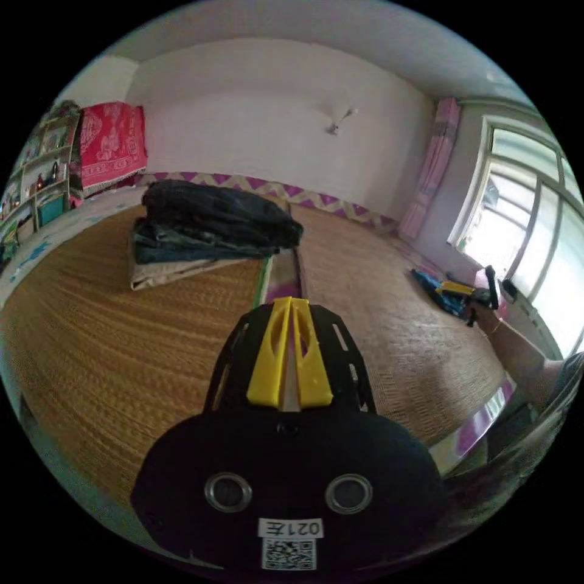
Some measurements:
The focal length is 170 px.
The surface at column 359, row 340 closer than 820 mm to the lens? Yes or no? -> yes
